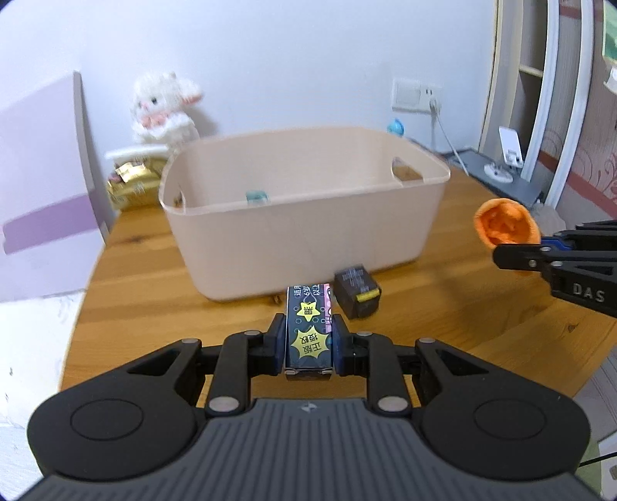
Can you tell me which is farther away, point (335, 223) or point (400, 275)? It's point (400, 275).
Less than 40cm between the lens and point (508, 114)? No
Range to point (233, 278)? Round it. About 26cm from the camera.
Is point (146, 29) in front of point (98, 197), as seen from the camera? Yes
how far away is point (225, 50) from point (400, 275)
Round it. It comes to 58cm.
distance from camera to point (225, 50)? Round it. It's roughly 50cm from the lens.
